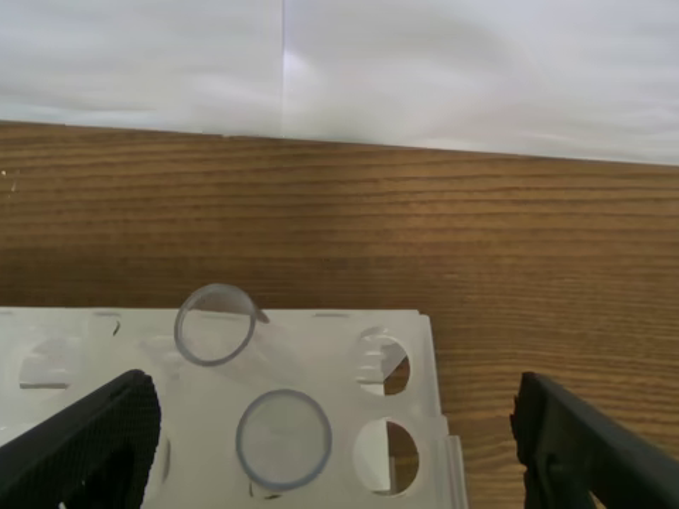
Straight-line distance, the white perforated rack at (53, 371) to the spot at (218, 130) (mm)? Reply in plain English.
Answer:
That's roughly 189 millimeters.
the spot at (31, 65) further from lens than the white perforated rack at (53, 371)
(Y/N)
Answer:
Y
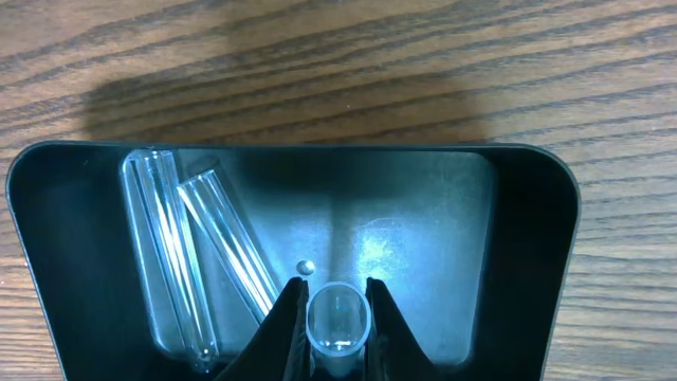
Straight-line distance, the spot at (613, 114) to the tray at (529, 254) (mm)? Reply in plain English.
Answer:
That's roughly 66 millimeters.
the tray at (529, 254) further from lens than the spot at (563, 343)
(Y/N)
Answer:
N
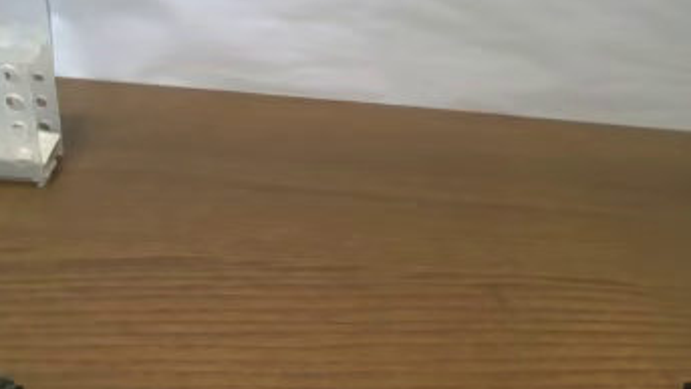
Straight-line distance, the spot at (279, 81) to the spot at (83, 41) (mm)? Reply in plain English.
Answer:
That's roughly 178 millimeters.
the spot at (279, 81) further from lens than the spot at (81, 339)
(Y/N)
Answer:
Y
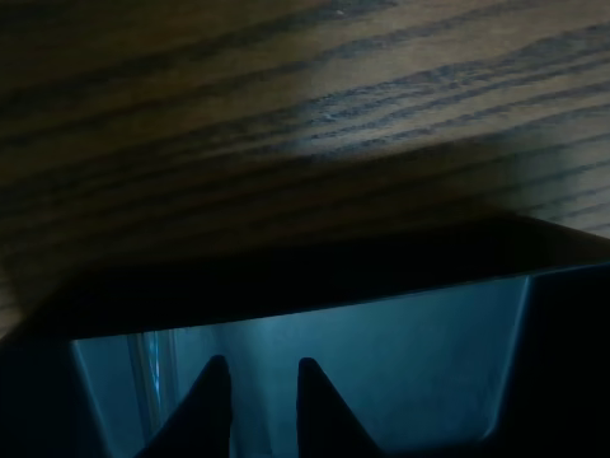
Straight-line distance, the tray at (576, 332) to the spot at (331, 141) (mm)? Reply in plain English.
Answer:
That's roughly 105 millimeters.
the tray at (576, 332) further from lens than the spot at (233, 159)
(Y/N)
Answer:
Y
